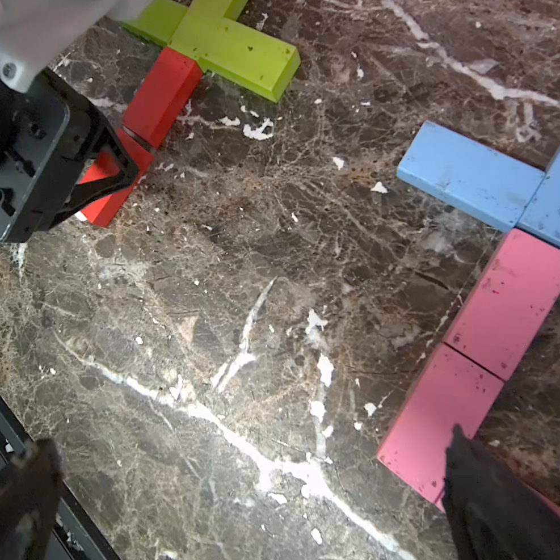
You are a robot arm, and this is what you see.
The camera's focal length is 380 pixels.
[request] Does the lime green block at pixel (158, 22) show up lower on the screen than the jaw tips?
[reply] No
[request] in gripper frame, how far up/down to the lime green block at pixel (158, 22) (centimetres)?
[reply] 9.5 cm up
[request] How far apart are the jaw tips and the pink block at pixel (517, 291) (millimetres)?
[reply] About 149 mm
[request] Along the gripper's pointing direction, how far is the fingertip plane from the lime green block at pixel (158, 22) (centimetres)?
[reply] About 25.1 cm
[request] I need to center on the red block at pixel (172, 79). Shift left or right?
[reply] Left
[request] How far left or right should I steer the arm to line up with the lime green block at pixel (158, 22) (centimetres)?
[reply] 6.9 cm left
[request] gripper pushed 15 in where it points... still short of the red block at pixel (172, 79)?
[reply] No
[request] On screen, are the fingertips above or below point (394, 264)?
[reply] Below
